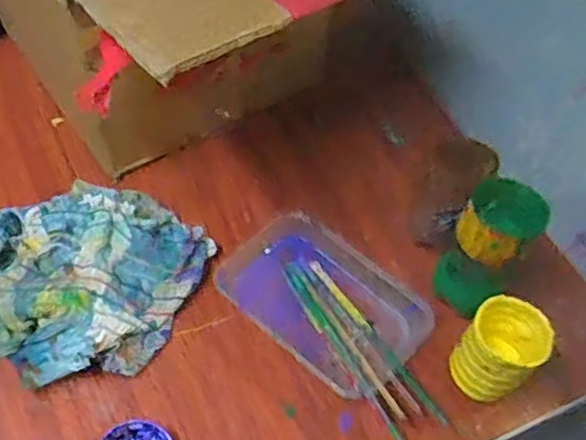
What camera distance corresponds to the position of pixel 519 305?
19.89 inches

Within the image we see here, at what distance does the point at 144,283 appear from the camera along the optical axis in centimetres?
54.7

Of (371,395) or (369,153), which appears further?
(369,153)

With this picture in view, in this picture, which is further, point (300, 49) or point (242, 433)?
point (300, 49)

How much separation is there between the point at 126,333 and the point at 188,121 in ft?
0.744

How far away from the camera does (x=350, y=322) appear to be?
1.762 feet

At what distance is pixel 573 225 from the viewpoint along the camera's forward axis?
609 mm

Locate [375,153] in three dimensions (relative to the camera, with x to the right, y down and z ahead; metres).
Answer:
(0.078, -0.063, 0.654)

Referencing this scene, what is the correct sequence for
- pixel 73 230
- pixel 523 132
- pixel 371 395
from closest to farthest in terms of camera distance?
pixel 371 395, pixel 73 230, pixel 523 132

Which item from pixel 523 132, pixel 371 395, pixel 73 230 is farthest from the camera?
pixel 523 132

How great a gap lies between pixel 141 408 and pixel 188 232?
0.147 metres

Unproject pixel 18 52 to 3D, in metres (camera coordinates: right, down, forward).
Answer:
(-0.295, -0.178, 0.716)

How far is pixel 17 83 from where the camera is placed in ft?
2.272

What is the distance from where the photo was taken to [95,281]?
52.3 cm

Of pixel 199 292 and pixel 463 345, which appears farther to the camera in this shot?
pixel 199 292

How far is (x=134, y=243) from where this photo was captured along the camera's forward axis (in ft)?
1.841

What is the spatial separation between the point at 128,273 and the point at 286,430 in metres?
0.182

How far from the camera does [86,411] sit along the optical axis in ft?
1.643

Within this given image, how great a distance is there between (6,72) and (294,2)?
0.357 m

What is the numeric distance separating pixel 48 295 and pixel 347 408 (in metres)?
0.248

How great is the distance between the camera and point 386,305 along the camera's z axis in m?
0.564

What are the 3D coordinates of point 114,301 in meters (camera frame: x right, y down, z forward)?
(-0.143, 0.065, 0.525)

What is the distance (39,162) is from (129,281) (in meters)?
0.181
